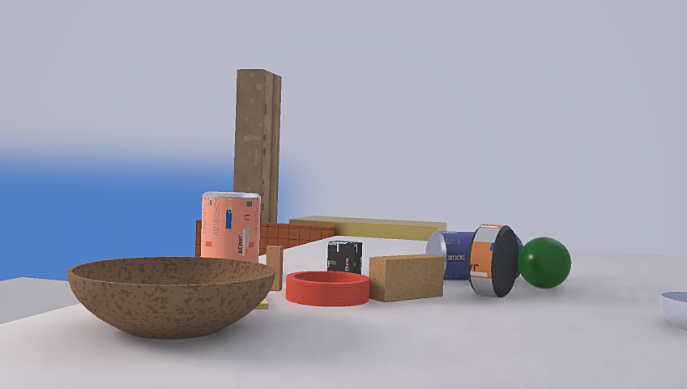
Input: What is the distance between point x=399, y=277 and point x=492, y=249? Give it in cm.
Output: 11 centimetres
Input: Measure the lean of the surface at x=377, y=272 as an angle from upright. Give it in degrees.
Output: 0 degrees
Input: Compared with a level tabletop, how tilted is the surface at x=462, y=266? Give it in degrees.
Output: 72 degrees
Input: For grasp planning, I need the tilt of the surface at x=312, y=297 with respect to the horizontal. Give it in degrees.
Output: 90 degrees
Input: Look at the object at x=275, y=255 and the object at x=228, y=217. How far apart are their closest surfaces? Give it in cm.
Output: 6 centimetres
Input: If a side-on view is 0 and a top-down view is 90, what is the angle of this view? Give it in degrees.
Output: 1 degree
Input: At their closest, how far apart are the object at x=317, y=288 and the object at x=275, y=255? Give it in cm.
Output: 2 centimetres
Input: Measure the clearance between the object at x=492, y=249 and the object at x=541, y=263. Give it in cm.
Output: 3 centimetres
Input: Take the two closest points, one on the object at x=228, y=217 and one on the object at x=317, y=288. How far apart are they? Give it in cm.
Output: 9 centimetres
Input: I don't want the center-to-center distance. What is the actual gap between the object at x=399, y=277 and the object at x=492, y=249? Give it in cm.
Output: 3 centimetres
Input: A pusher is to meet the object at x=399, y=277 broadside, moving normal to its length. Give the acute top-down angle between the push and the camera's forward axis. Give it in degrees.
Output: 36 degrees
